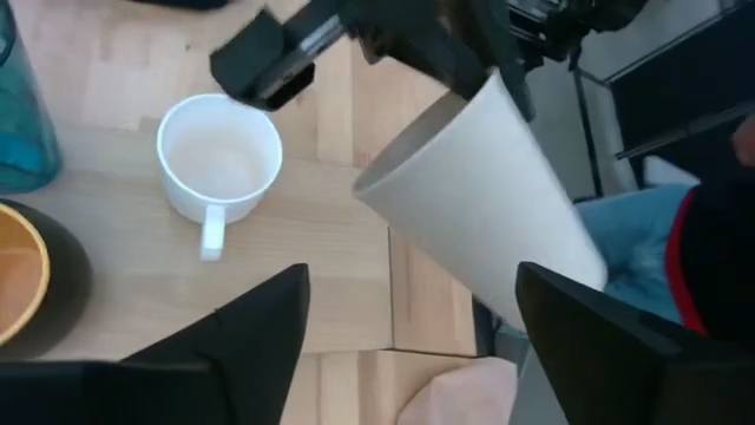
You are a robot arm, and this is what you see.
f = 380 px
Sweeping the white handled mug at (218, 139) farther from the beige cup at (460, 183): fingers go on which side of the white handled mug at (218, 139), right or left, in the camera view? right
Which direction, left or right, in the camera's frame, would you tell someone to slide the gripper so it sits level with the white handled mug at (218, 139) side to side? left
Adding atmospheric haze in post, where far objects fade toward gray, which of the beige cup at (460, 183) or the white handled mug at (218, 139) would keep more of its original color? the beige cup
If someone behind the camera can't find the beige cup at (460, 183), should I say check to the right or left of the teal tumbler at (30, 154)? right
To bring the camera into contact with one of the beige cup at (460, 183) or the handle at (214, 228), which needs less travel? the beige cup
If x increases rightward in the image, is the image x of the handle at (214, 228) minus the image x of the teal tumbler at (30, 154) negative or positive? positive
